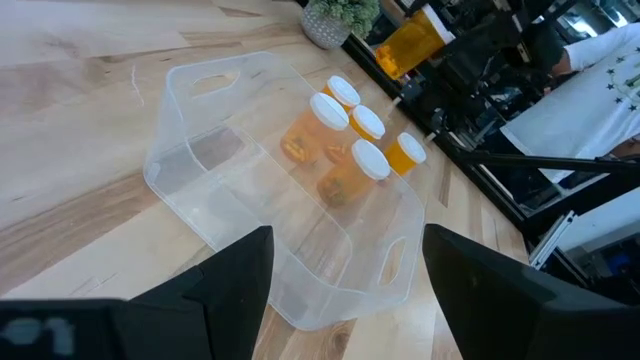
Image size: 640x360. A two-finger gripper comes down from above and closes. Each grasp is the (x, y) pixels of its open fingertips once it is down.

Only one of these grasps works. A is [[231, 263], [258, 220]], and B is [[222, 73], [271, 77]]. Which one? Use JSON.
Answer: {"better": "A", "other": "finger_hits_object"}

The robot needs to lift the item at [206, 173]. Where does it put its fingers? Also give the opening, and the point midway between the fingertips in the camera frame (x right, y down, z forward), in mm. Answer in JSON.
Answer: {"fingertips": [[228, 51], [270, 100]], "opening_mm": 60, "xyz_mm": [-66, -96, 289]}

